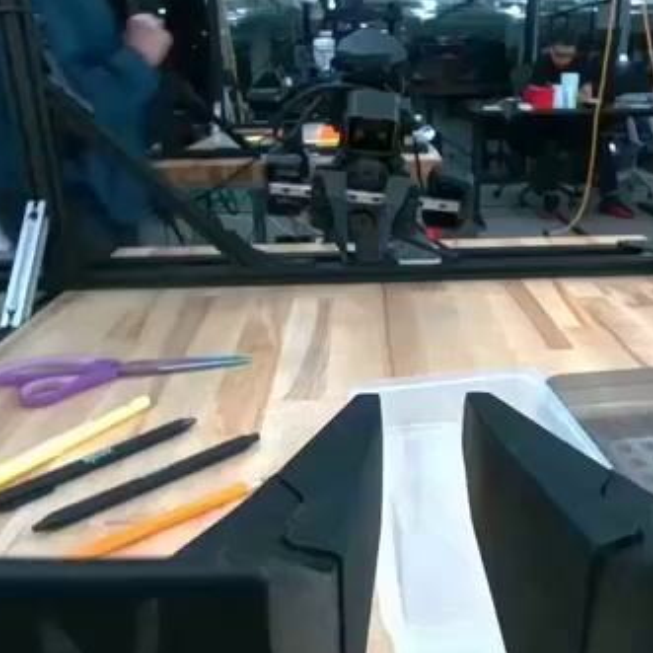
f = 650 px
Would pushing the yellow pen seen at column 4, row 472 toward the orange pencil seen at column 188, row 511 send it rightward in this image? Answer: Yes.
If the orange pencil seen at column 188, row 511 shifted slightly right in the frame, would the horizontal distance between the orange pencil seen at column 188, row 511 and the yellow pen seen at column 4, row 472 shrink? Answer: No.
